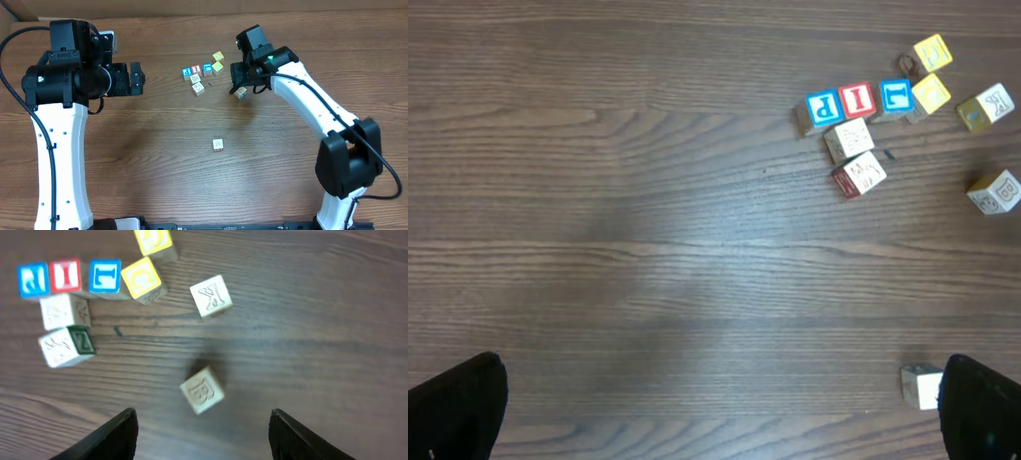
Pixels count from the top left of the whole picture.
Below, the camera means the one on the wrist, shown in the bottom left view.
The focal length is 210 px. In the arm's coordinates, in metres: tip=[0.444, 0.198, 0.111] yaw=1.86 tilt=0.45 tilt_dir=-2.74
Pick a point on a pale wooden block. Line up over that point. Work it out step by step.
Pale wooden block: at (201, 389)
Spot straight below the gripper: (208, 385)
Error right in the picture ≈ -0.006 m
Error up in the picture ≈ -0.003 m
Picture right, in the arm's axes = (cos(yaw), sin(yaw)) = (cos(1.86), sin(1.86)) = (-0.285, 0.958)
Picture up, in the arm's axes = (-sin(yaw), cos(yaw)) = (-0.958, -0.285)
Move = error right × picture right + error up × picture up = -0.006 × (-0.285, 0.958) + (-0.003) × (-0.958, -0.285) = (0.005, -0.005) m
Target = tip + move = (0.444, 0.198) + (0.005, -0.005) = (0.449, 0.193) m
Length of the move = √(0.005² + (-0.005)²) = 0.007 m
Lined up before the move (within 0.02 m)? 0.007 < 0.02, so yes
